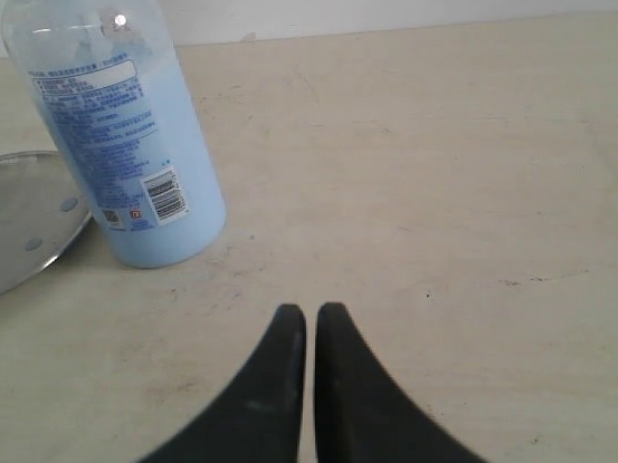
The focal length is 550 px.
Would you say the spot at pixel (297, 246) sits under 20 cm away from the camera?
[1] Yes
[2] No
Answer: 2
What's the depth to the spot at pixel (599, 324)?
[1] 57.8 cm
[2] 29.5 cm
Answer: 2
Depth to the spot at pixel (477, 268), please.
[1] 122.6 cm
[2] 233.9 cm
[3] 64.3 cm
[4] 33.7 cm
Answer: 4
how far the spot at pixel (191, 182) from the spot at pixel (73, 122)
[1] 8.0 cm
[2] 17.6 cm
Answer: 1
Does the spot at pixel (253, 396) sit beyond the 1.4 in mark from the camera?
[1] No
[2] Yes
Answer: 2
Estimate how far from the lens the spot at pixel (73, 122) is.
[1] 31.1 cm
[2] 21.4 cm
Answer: 1
